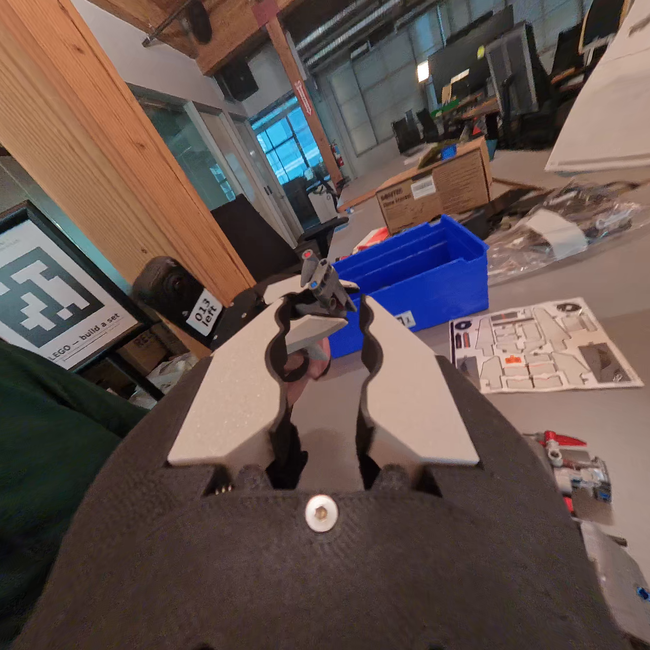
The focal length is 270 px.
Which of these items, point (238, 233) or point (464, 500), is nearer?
point (464, 500)

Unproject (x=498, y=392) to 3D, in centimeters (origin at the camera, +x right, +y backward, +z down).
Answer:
(19.4, -30.5, 7.6)

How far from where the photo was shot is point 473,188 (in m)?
0.71

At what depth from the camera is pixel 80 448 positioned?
0.27 metres

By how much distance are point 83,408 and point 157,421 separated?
14.12 inches

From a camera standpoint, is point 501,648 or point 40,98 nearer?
point 501,648

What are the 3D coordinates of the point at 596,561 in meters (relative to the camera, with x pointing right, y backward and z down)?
(0.149, -0.150, 0.130)

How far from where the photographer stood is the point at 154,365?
8.973 ft

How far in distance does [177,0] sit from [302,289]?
5.44m

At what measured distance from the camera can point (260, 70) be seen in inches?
193.49

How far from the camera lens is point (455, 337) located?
0.40 metres

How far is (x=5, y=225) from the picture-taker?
50.5 centimetres

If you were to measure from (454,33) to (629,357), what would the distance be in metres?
7.09

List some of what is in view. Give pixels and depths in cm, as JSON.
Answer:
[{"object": "framed sign", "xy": [52, 291], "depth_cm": 56.2}, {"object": "blue bin", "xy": [422, 278], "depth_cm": 38.6}, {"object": "white sticker", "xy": [204, 313], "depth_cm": 26.8}, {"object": "tabletop", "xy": [527, 415], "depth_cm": 27.3}]

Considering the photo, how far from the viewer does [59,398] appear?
30.4cm

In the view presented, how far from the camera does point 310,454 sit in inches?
13.94

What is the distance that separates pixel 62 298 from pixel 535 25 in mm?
7185

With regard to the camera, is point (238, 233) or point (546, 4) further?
point (546, 4)
